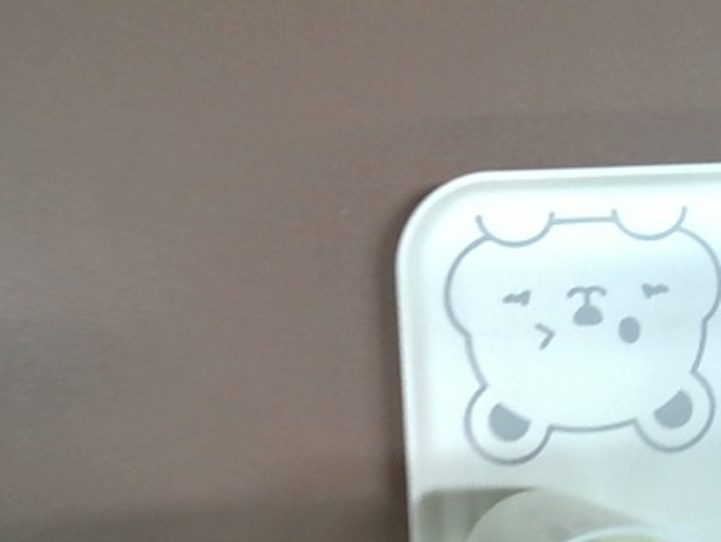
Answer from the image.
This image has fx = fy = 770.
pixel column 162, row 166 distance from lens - 27.2 cm
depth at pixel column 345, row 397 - 27.1 cm
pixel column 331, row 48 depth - 27.7 cm
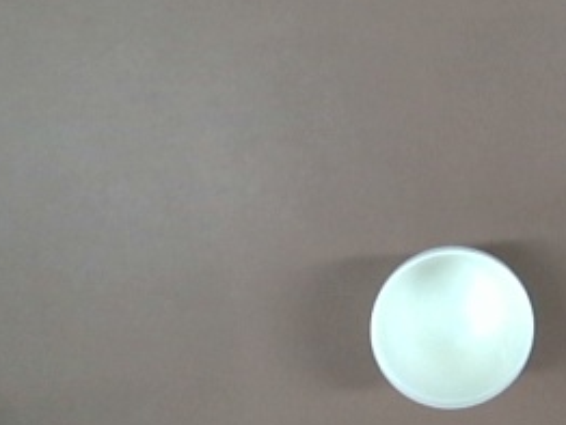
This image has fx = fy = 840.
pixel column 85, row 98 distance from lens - 50.0 cm
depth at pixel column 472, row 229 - 46.7 cm
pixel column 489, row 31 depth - 46.1 cm
